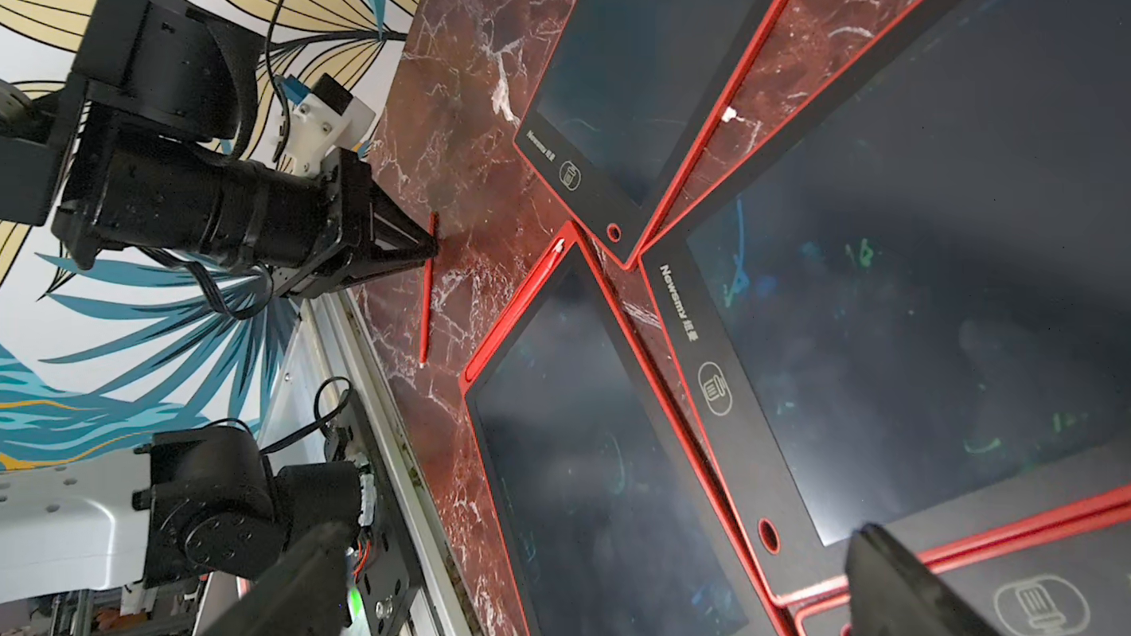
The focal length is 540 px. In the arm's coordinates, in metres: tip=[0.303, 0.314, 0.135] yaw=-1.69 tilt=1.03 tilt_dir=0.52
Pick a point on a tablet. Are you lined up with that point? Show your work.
Tablet: at (1022, 281)
Where the gripper would land, going straight down: (855, 492)
Offset right in the picture ≈ 0.055 m
Offset up in the picture ≈ 0.057 m
Picture right, in the arm's axes = (cos(yaw), sin(yaw)) = (cos(-1.69), sin(-1.69)) = (-0.119, -0.993)
Picture up, in the arm's axes = (-sin(yaw), cos(yaw)) = (0.993, -0.119)
Move = offset right * picture right + offset up * picture up = 0.055 * (-0.119, -0.993) + 0.057 * (0.993, -0.119) = (0.050, -0.061) m
Target = tip + move = (0.303, 0.314) + (0.050, -0.061) = (0.353, 0.253) m
Length of the move = sqrt(0.050^2 + (-0.061)^2) = 0.079 m
Lined up (within 0.02 m)? 0.079 >= 0.02, so no
